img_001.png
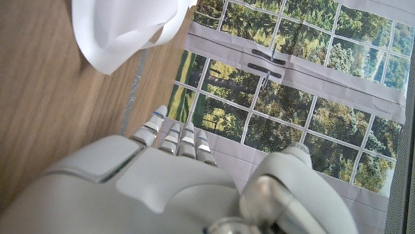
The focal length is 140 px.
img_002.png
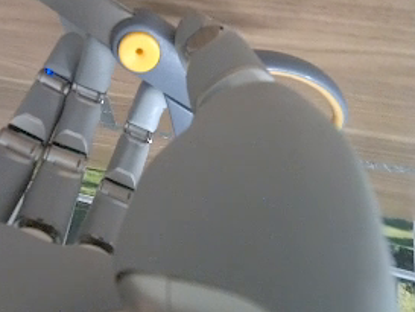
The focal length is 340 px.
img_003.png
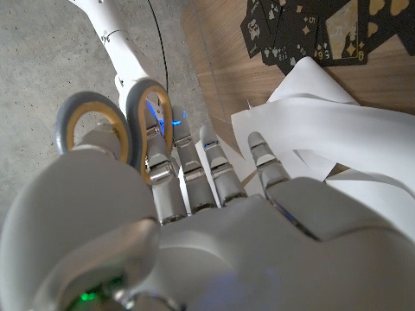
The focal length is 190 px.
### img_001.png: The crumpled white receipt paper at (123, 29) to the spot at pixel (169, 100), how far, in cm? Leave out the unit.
36.6

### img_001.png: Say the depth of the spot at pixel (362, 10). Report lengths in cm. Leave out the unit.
52.2

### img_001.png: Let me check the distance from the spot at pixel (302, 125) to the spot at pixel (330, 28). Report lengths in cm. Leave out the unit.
33.8

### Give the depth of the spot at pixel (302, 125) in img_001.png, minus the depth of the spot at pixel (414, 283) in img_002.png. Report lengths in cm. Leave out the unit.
-17.3

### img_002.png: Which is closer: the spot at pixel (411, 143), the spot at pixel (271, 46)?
spot at pixel (271, 46)

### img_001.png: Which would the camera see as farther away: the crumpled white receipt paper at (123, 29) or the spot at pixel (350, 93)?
spot at pixel (350, 93)

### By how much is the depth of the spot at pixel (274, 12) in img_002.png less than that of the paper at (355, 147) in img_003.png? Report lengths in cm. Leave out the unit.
7.1

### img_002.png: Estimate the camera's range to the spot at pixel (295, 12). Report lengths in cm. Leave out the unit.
20.6

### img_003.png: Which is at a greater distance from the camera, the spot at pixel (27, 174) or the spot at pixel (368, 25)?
spot at pixel (27, 174)

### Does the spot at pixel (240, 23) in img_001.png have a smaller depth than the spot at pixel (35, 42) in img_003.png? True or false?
true

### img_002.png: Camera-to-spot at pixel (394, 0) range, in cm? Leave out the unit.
19.5

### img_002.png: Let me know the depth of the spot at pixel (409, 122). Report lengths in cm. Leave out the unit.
32.5

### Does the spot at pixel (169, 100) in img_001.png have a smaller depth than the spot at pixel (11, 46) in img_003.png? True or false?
true

